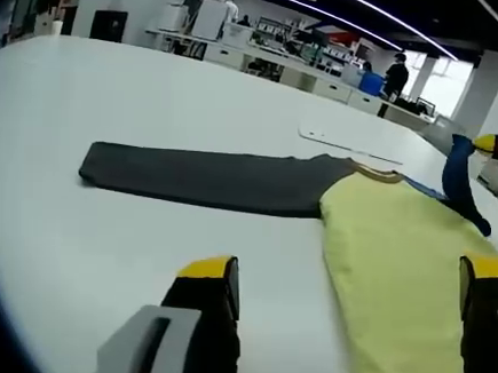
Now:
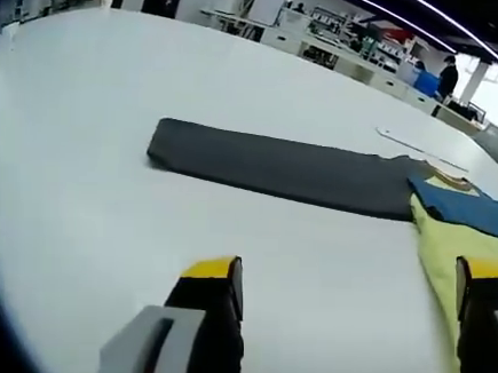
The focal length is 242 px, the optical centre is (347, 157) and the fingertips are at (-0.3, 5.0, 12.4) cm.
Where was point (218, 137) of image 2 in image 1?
[145, 155]
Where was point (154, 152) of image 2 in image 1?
[85, 172]
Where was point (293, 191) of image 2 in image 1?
[212, 199]
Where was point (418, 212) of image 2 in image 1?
[325, 207]
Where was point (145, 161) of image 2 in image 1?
[77, 181]
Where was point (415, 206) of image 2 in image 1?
[323, 202]
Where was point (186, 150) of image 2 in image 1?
[114, 168]
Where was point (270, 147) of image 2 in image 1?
[192, 159]
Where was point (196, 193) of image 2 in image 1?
[124, 208]
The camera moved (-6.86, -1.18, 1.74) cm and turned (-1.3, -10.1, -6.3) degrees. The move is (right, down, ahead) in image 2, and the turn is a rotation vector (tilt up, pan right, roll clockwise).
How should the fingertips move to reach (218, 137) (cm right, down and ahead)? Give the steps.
In image 1: (145, 155)
Lens distortion: too large to triangulate
Depth ≈ 25.8 cm
Right of the camera ≈ -15.4 cm
Down from the camera ≈ -2.4 cm
From the fingertips = (right, down, depth) − fingertips = (-15.4, -2.4, 25.8) − (-0.3, 5.0, 12.4) = (-15.1, -7.4, 13.4) cm
Between the fingers? no
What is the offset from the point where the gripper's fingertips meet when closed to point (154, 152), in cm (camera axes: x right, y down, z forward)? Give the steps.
In image 1: (85, 172)
Lens distortion: too large to triangulate
Depth ≈ 18.3 cm
Right of the camera ≈ -19.1 cm
Down from the camera ≈ -0.5 cm
From the fingertips = (right, down, depth) − fingertips = (-19.1, -0.5, 18.3) − (-0.3, 5.0, 12.4) = (-18.8, -5.5, 5.9) cm
Between the fingers? no
